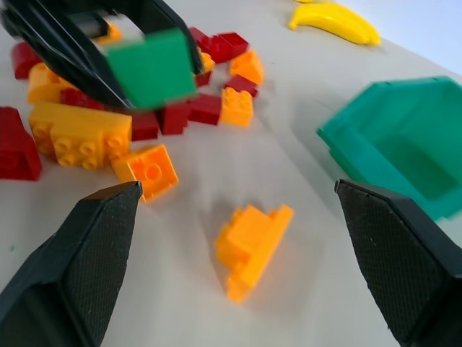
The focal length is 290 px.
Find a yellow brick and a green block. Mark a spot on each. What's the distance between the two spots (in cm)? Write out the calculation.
Yellow brick: at (236, 104), depth ≈ 27.5 cm
Green block: at (151, 68), depth ≈ 14.1 cm
Gap across the image ≈ 4.8 cm
Depth gap = 27.5 - 14.1 = 13.4 cm
Total distance = √(gap across the image² + depth gap²) = √(4.8² + 13.4²) = 14.2 cm
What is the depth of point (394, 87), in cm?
25.9
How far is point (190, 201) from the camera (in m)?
0.21
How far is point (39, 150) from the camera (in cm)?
20.1
